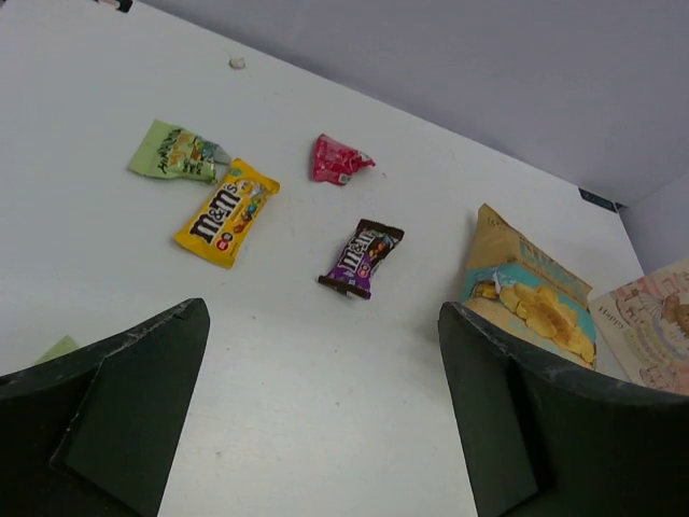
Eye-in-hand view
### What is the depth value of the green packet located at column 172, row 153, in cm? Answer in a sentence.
The distance between the lens and the green packet located at column 172, row 153 is 47.1 cm.

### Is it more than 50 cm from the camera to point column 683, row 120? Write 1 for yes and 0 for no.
1

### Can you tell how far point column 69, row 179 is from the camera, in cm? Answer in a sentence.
The picture puts point column 69, row 179 at a depth of 42.1 cm.

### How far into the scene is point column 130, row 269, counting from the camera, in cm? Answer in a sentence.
Point column 130, row 269 appears at a camera distance of 40.4 cm.

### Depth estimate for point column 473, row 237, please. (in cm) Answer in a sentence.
The depth at point column 473, row 237 is 64.8 cm.

